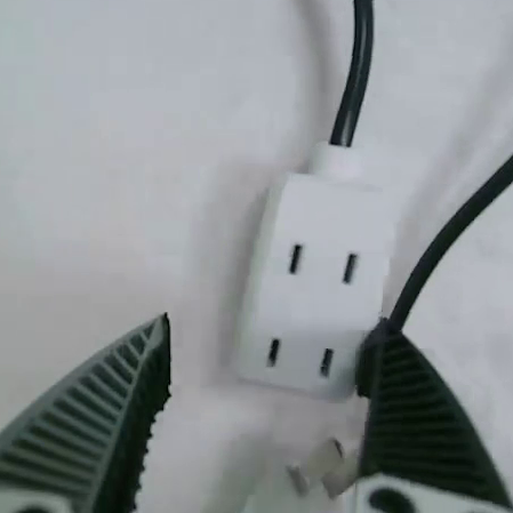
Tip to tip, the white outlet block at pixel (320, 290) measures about 53 millimeters.
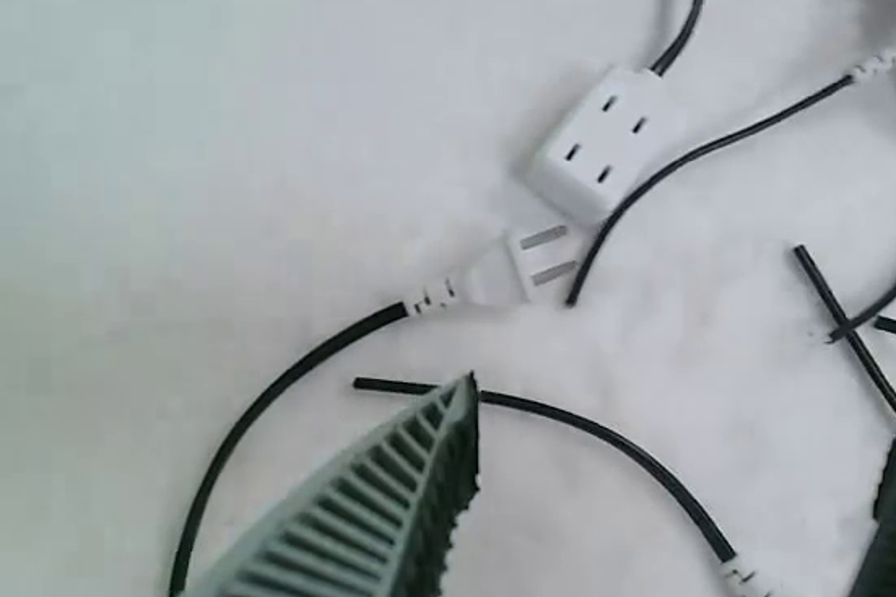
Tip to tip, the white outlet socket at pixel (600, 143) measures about 57 millimeters.
